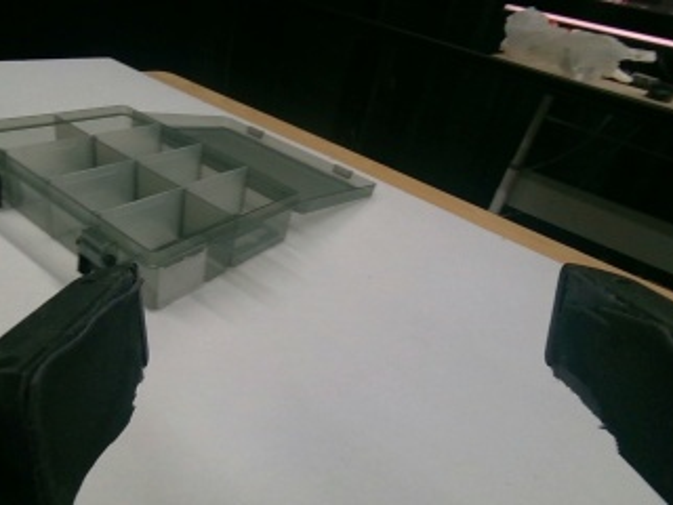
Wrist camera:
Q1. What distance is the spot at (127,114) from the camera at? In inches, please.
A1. 15.4 in

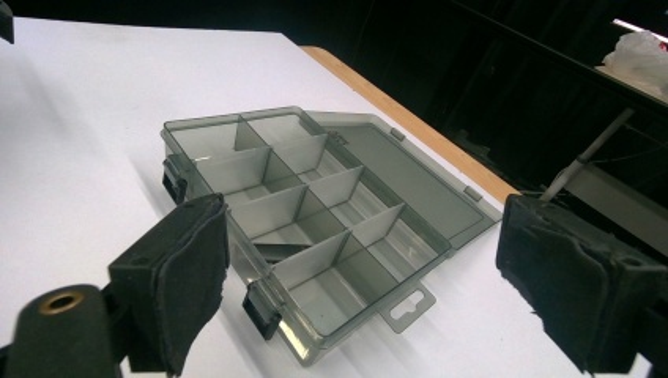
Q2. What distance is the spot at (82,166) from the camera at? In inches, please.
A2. 10.1 in

